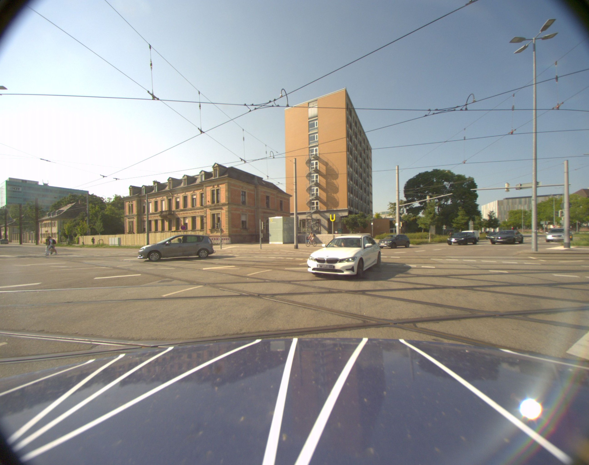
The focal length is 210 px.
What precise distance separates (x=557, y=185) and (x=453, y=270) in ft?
64.0

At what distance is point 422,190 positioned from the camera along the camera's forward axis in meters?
62.1

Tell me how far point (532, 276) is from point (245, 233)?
34472 mm

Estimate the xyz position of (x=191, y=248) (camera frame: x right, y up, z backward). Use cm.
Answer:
(-668, -84, -1322)

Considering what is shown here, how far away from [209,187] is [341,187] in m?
31.9

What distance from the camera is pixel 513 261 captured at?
32.9 ft

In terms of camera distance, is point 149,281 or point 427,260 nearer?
point 149,281

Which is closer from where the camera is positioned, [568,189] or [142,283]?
[142,283]

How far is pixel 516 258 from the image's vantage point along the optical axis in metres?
11.4

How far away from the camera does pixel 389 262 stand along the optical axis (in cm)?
1050

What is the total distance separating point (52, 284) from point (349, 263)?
33.6 ft

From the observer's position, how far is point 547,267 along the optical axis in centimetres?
833

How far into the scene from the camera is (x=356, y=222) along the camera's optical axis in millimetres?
51332

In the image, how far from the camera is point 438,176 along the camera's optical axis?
58.2 m

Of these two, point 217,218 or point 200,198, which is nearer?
point 217,218

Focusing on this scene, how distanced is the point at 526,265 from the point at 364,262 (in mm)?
7350

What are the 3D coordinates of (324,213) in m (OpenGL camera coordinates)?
(7.70, 5.67, -55.65)

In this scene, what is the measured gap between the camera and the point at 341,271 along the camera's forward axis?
790 cm

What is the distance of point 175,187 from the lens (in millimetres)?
41901

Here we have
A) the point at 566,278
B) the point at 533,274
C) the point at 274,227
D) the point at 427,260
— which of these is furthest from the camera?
the point at 274,227

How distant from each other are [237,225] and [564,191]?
37.0 metres

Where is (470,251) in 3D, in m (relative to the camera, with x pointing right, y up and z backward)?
(14.54, -1.36, -17.23)

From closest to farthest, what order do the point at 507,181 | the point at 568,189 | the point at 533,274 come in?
the point at 533,274 < the point at 568,189 < the point at 507,181
